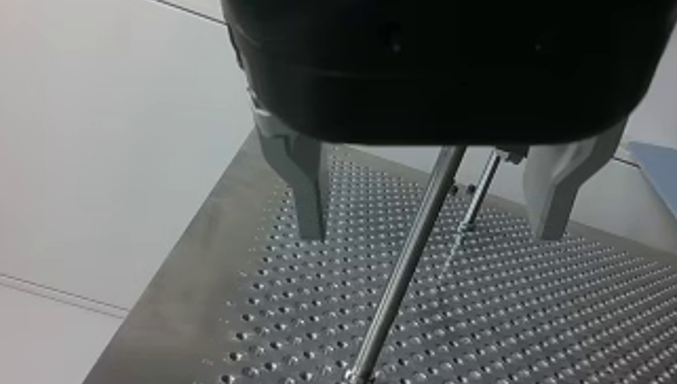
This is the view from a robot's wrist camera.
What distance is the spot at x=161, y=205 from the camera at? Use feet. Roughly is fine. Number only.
4
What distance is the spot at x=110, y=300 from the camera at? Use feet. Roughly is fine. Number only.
5
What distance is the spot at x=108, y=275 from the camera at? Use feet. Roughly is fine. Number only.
5
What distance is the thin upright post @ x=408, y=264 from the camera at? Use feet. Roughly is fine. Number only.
1
